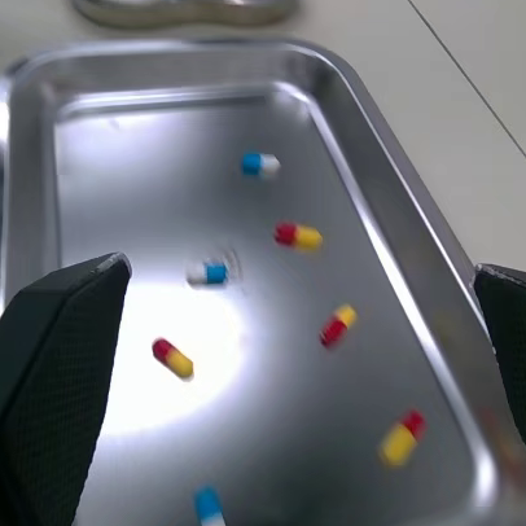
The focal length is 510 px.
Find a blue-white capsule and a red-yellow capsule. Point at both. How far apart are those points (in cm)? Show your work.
Blue-white capsule: pixel (257, 165), depth ≈ 28.3 cm
Red-yellow capsule: pixel (398, 445), depth ≈ 20.2 cm
Offset in the image plane ≈ 13.6 cm
Depth offset = 28.3 - 20.2 = 8.1 cm
Total distance = √(offset in the image plane² + depth offset²) = √(13.6² + 8.1²) = 15.8 cm
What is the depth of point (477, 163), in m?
0.317
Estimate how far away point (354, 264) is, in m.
0.255
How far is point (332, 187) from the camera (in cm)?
28.6
